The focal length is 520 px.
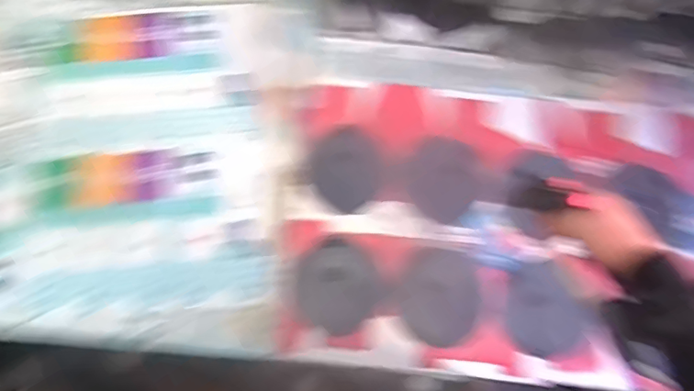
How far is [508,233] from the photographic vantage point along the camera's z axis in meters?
0.82

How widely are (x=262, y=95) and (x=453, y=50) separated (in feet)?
1.14

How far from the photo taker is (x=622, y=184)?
2.843 ft

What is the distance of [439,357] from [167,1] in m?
0.78

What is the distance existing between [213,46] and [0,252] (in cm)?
48.4

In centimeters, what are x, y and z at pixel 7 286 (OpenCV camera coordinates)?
(-52.1, 14.0, 79.8)

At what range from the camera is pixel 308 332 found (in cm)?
76.8

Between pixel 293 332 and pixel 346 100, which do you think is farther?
pixel 346 100

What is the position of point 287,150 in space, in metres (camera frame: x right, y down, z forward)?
(-0.098, -0.075, 0.858)

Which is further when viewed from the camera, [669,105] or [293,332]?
[669,105]

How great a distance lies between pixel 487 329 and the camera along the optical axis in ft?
2.57

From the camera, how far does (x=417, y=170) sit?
2.767ft

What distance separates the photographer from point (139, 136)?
0.88 metres

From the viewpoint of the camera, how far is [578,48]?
886mm

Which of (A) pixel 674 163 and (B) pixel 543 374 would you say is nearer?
(B) pixel 543 374

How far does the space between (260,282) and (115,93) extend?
42.5cm

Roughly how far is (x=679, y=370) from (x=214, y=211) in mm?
647

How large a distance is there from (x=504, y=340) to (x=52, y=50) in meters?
0.90

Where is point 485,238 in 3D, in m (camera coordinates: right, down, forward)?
(0.219, 0.068, 0.825)

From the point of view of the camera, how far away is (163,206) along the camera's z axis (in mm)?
839

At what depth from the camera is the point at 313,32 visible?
913mm
